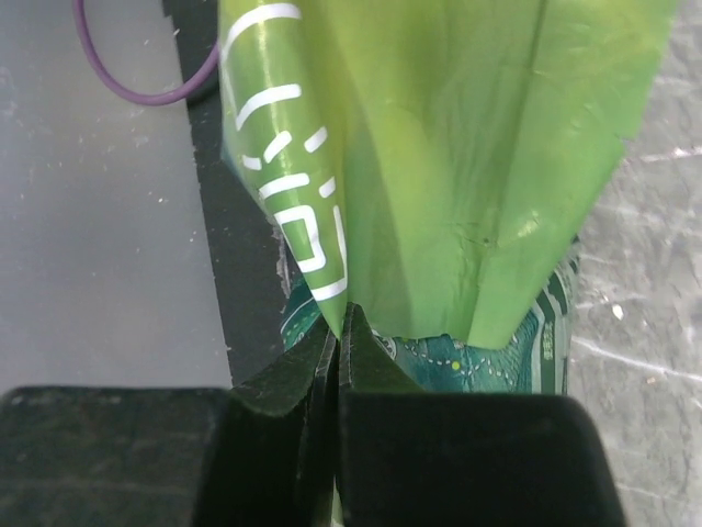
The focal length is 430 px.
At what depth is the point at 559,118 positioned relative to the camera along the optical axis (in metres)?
0.136

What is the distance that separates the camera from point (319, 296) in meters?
0.106

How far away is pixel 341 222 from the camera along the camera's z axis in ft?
0.359

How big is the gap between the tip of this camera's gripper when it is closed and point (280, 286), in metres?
0.148

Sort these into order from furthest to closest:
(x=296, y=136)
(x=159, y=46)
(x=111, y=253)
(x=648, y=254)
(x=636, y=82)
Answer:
(x=111, y=253)
(x=159, y=46)
(x=648, y=254)
(x=636, y=82)
(x=296, y=136)

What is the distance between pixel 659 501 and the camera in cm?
25.3

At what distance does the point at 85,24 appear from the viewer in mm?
303

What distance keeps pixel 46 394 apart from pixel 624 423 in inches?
11.73

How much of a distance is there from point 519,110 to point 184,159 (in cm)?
23.5

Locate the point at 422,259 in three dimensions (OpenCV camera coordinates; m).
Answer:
(0.022, -0.001, 0.147)

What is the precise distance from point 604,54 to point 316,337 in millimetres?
121

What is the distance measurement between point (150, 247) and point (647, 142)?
0.324 meters

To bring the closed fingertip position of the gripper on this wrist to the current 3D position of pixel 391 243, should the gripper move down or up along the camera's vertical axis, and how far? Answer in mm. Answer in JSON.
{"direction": "up", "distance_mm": 24}

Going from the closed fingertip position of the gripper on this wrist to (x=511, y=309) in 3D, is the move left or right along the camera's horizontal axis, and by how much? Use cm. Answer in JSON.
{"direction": "right", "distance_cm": 5.8}

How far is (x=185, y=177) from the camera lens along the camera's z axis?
0.298 metres

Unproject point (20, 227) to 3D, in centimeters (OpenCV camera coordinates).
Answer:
(-26.8, -2.6, 33.8)

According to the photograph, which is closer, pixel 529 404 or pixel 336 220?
pixel 529 404

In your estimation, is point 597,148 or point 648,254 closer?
point 597,148

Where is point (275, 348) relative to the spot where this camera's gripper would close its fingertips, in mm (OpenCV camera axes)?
(-52, 41, 146)

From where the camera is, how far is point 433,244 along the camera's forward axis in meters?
0.147

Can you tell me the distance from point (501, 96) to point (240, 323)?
22.7cm

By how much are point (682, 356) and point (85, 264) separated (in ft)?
1.331

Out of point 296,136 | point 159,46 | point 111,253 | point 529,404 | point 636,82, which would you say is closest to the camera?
point 529,404

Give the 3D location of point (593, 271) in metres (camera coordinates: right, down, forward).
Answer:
(0.136, 0.006, 0.248)

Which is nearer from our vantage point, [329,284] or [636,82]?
[329,284]

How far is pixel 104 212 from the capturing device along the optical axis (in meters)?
0.317

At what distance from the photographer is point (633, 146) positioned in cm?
23.6
